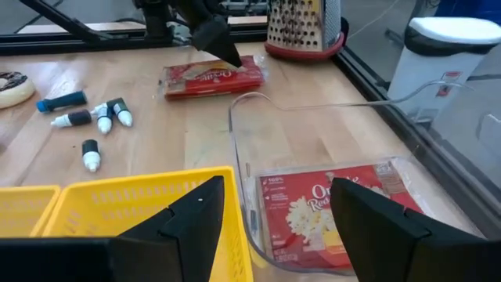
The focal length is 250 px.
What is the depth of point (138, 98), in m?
0.422
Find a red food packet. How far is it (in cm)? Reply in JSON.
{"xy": [204, 78], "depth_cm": 41.6}
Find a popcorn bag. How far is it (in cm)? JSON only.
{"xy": [303, 243], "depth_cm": 22.5}
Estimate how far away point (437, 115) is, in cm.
168.8
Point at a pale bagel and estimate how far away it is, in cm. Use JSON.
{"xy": [16, 84], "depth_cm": 39.9}
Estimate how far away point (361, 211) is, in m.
0.081
